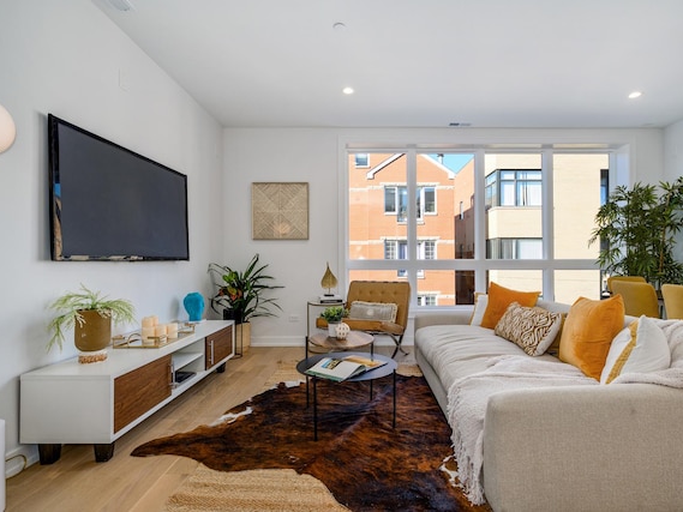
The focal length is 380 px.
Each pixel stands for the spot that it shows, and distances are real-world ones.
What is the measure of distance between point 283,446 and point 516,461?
51.5 inches

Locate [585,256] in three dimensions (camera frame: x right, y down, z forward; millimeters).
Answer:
(3180, 1, 4873)

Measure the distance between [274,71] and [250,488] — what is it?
3121 millimetres

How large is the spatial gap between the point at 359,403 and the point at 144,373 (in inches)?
56.4

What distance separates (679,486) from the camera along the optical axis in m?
1.34

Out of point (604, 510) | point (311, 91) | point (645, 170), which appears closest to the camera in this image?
point (604, 510)

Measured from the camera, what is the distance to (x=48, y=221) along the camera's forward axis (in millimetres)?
2120

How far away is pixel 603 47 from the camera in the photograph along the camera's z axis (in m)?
2.87

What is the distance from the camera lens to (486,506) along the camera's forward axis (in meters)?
1.61

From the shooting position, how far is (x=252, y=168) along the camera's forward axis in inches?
189

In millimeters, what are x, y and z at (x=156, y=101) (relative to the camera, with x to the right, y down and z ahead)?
(-1563, -1311, 3254)

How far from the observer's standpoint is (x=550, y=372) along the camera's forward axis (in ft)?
6.48

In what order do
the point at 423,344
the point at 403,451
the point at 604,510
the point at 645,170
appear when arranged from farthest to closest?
the point at 645,170 → the point at 423,344 → the point at 403,451 → the point at 604,510

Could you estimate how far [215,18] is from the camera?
8.52ft

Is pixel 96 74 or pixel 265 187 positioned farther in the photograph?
pixel 265 187

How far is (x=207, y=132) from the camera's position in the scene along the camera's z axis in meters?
4.32

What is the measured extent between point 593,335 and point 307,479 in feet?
5.44

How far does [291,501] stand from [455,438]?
815mm

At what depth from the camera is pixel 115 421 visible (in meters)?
1.97

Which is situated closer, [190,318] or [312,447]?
[312,447]

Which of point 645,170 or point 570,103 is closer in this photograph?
point 570,103

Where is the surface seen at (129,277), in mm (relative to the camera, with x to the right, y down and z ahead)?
(-1571, 161, 2850)

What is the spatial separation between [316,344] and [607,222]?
4.15 m
